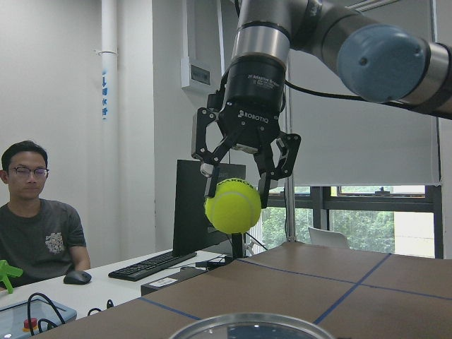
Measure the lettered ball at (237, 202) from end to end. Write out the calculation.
True span ≈ 5.9 cm
Edge pixels: (214, 226), (253, 187)
Span in pixels = √((253 − 214)² + (226 − 187)²) = 55 px
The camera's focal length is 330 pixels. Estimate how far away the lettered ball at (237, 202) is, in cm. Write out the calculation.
Distance from the camera = focal length × true span ÷ span in pixels = 330 × 5.9 ÷ 55 = 35.4 cm
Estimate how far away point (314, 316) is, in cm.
66.8
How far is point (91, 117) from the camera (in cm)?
275.0
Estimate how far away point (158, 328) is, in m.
0.624
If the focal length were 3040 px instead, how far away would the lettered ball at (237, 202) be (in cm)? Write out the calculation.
Distance from the camera = focal length × true span ÷ span in pixels = 3040 × 5.9 ÷ 55 = 326.1 cm
